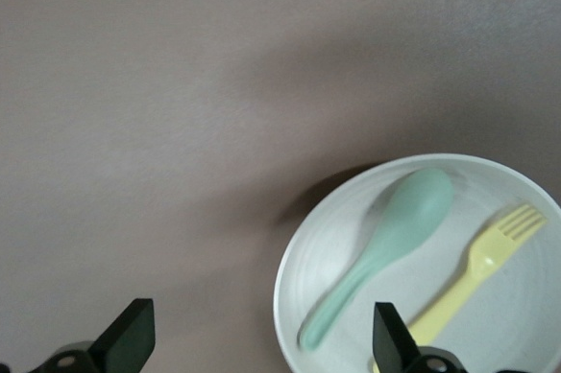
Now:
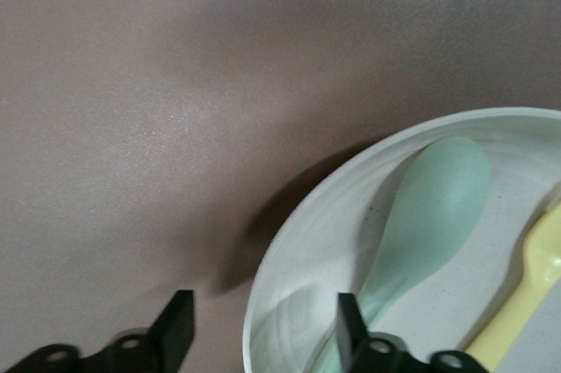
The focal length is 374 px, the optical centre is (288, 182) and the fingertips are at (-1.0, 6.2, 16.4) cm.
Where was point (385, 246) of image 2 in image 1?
[378, 233]
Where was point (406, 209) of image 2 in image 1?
[395, 210]
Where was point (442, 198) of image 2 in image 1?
[419, 207]
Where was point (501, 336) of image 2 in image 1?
[446, 309]
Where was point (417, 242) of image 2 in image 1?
[399, 232]
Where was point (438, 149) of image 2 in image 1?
[422, 174]
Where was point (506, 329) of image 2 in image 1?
[450, 304]
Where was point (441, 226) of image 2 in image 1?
[416, 225]
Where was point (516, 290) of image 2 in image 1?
[460, 278]
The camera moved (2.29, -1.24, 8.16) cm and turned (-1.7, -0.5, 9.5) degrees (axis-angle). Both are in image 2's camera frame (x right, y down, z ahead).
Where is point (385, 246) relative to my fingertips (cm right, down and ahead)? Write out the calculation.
Same point in image 1: (378, 233)
Lens distortion: small
Corrected for the turn = (378, 233) rotated by (1.7, 0.5, -9.5) degrees = (387, 206)
Parallax in y = 206 - 246 = -40 px
Pixels from centre = 206 - 182 = 24 px
Depth = (focal length * move down - pixels from centre * move ahead) / parallax = (374 * (-1.24) - 24 * 8.16) / (-40) = (-463.76 - 195.84) / (-40) = -659.6 / (-40) = 16.5 cm
Right of the camera = (x - centre x) * depth / focal length = (385 - 288) * 16.5 / 374 = 4.3 cm
Down from the camera = (y - centre y) * depth / focal length = (246 - 182) * 16.5 / 374 = 2.8 cm
From the fingertips = (right, down, depth) - fingertips = (4.3, 2.8, 16.5) - (-1.0, 6.2, 16.4) = (5.3, -3.4, 0.1) cm
If I closed now, would that point be between the fingertips? no
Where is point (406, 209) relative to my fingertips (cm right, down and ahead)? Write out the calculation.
Same point in image 1: (395, 210)
Lens distortion: small
Corrected for the turn = (395, 210) rotated by (1.7, 0.5, -9.5) degrees = (401, 181)
Parallax in y = 181 - 209 = -28 px
Pixels from centre = 181 - 182 = -1 px
Depth = (focal length * move down - pixels from centre * move ahead) / parallax = (374 * (-1.24) - (-1) * 8.16) / (-28) = (-463.76 - (-8.16)) / (-28) = -455.6 / (-28) = 16.3 cm
Right of the camera = (x - centre x) * depth / focal length = (406 - 288) * 16.3 / 374 = 5.1 cm
Down from the camera = (y - centre y) * depth / focal length = (209 - 182) * 16.3 / 374 = 1.2 cm
From the fingertips = (right, down, depth) - fingertips = (5.1, 1.2, 16.3) - (-1.0, 6.2, 16.4) = (6.1, -5.0, -0.1) cm
If I closed now, would that point be between the fingertips? no
